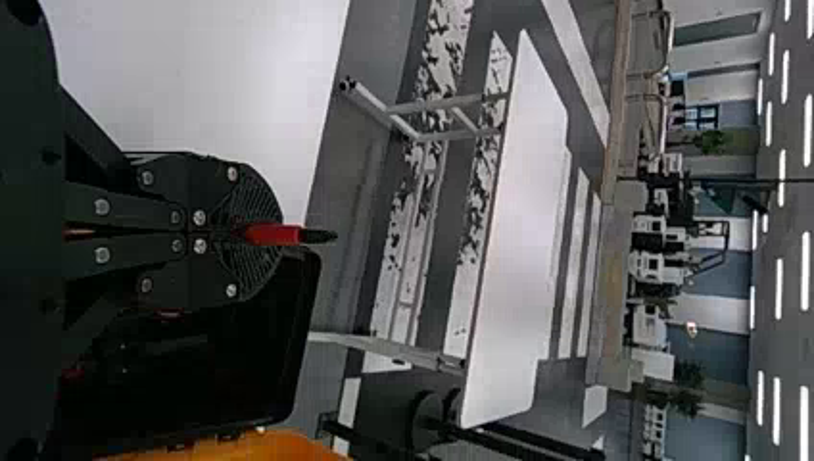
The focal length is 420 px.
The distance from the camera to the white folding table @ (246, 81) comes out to 526 millimeters.
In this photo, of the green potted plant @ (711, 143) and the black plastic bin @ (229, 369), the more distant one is the green potted plant.
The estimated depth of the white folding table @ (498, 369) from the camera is 1266 millimeters.
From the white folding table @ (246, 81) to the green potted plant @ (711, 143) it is 10439 millimeters.
